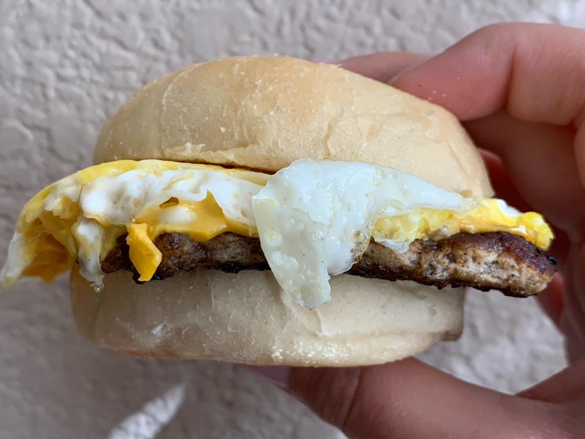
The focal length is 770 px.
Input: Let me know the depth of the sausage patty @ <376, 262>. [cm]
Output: 16.4 centimetres
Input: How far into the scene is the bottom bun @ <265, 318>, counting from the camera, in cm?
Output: 16.7 centimetres
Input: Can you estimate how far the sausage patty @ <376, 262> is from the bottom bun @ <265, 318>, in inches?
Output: 1.1 inches
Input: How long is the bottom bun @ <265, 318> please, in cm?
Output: 8.7 centimetres
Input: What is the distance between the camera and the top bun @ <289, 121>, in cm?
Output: 16.6 centimetres
